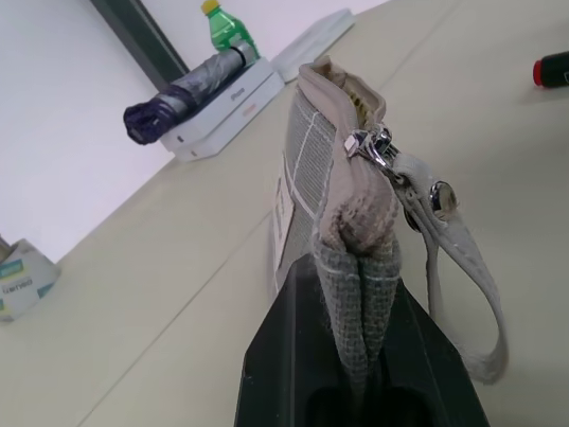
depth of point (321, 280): 0.064 meters.
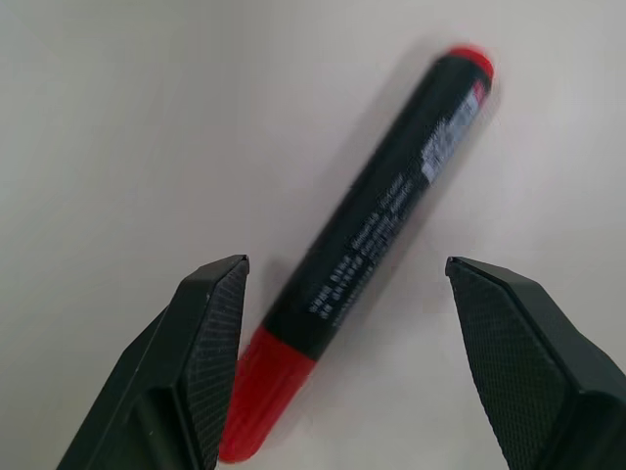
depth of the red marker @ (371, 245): 0.107 meters.
